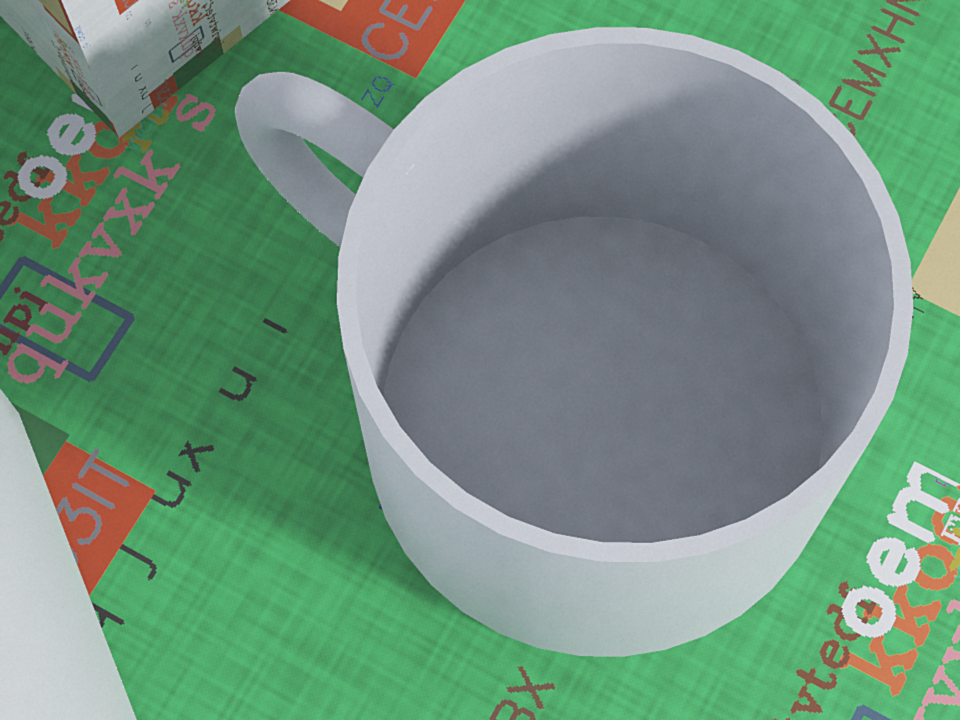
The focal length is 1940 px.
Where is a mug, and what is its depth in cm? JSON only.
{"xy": [602, 323], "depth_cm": 38.2}
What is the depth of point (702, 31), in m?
0.408
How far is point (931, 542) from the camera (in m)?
0.371
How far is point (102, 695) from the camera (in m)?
0.326
